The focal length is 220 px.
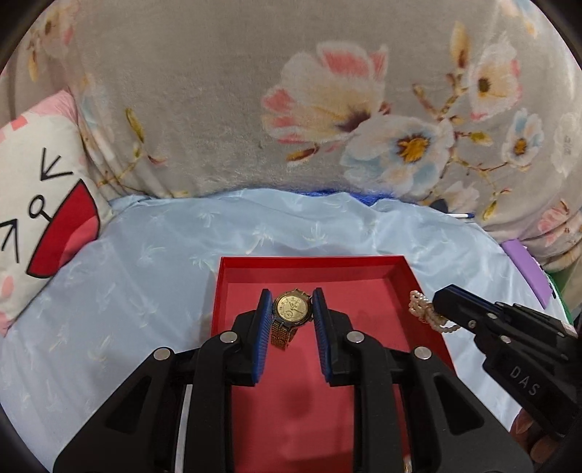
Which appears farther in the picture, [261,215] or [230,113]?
[261,215]

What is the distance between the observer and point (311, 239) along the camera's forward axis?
323 millimetres

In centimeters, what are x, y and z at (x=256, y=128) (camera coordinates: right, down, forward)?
(-5.3, -16.4, 31.1)

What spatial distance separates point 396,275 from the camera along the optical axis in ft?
0.956

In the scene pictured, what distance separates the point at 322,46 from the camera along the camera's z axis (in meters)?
0.209

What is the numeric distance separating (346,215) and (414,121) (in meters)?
0.200

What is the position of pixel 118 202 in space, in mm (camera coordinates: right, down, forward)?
(-354, -69, 355)

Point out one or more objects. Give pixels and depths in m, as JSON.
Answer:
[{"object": "gold watch", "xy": [292, 310], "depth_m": 0.120}, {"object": "red box", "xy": [367, 267], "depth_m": 0.287}]

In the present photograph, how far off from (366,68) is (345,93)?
0.052m

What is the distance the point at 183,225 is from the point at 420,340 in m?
0.377

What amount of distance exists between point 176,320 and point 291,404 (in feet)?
0.519

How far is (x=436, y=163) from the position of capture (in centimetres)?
35.4

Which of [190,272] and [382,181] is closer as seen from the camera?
[190,272]

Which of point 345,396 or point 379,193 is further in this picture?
point 379,193

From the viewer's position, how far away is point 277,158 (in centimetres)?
35.7

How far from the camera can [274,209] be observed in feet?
1.209

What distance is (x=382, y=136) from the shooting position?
1.048ft

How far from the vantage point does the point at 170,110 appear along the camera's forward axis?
0.866ft
